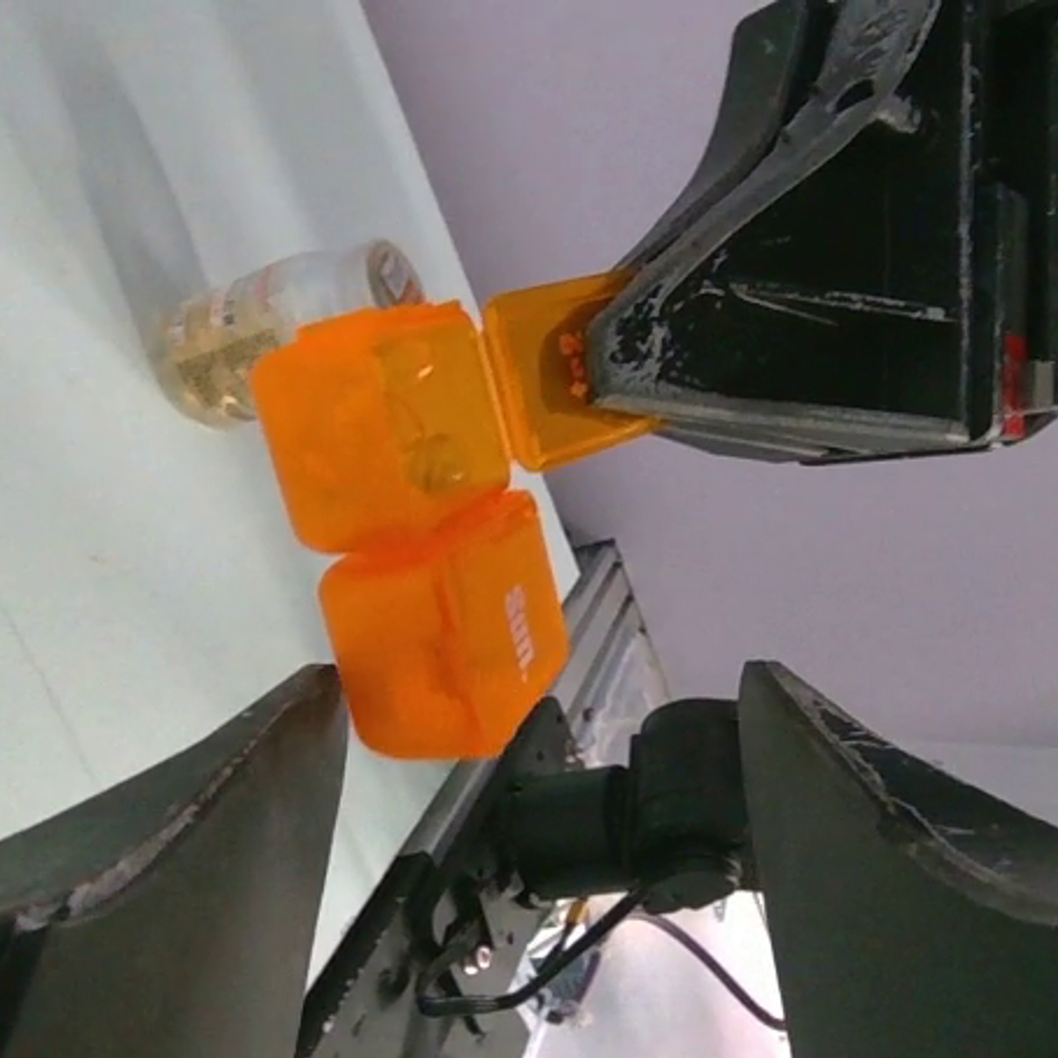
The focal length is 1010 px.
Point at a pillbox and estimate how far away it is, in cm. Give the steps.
Location: (408, 467)
Opposite edges: (427, 306), (525, 714)
Size in the image = √((525 - 427)² + (714 - 306)²) = 420 px
Physical size ≈ 5.4 cm
Depth = focal length × physical size / size in the image = 1010 × 5.4 / 420 = 13.0 cm
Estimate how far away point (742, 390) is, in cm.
17.6
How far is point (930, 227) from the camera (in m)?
0.193
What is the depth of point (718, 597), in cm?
78.5
